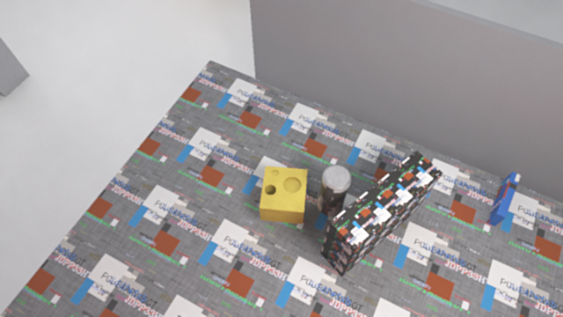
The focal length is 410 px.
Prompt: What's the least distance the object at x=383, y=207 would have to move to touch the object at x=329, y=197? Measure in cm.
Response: 3.9

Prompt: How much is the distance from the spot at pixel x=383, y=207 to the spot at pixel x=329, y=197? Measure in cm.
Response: 12.7

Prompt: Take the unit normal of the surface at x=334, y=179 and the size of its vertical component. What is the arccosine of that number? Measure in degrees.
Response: 0

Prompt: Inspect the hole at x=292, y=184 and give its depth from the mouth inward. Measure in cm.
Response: 1.0

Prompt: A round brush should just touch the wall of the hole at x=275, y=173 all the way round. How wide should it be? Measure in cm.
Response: 1.6

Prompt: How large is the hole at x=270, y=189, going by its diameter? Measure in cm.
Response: 2.4

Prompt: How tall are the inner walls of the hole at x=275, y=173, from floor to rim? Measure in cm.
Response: 0.4

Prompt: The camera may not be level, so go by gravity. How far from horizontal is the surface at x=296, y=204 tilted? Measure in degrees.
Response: 0

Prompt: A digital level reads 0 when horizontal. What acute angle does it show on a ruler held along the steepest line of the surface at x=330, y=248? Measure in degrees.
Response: 90

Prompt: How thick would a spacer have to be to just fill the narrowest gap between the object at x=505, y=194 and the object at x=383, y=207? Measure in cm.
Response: 14.6

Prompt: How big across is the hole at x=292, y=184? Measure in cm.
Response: 3.7

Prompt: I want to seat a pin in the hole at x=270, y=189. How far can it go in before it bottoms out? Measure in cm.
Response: 3.2

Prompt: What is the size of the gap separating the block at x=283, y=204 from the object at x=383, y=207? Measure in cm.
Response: 7.0

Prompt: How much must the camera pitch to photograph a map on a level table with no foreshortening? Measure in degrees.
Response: 30

